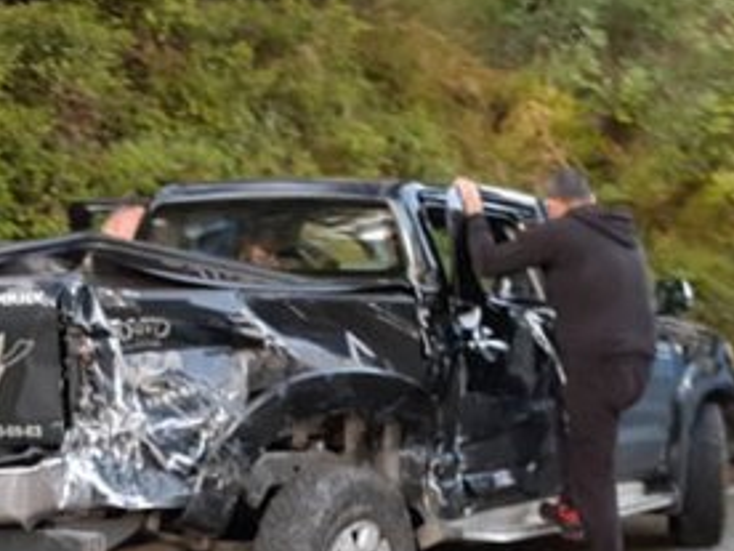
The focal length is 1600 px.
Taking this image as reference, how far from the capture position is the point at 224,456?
6.14 meters

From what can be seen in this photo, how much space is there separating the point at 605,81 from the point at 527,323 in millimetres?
8062

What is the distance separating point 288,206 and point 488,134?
29.9 feet

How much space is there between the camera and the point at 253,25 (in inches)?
588

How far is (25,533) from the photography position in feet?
19.1

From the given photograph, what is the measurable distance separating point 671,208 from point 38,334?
37.8 feet

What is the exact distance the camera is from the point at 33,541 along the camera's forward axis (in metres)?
5.80

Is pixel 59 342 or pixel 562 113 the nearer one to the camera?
pixel 59 342

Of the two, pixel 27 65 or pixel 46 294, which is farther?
pixel 27 65

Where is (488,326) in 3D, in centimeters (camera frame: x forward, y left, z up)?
(753, -57, -24)

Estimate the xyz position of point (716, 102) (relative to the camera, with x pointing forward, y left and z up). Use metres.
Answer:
(14.99, -3.31, 1.64)

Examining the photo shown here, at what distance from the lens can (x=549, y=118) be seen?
16389 mm

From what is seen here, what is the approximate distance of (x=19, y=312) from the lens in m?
5.73

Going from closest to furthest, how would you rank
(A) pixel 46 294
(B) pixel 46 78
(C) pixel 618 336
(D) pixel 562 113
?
(A) pixel 46 294 → (C) pixel 618 336 → (B) pixel 46 78 → (D) pixel 562 113

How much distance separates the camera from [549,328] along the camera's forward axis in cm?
805

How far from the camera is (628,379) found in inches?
281

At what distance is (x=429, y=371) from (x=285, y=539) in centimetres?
117

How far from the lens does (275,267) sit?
7583 millimetres

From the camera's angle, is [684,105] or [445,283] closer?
[445,283]

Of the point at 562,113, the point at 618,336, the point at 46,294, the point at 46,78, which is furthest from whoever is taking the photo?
the point at 562,113

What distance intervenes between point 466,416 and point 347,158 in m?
7.31

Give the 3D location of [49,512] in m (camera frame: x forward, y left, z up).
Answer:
(5.70, 1.10, -0.83)

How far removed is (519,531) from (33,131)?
6289mm
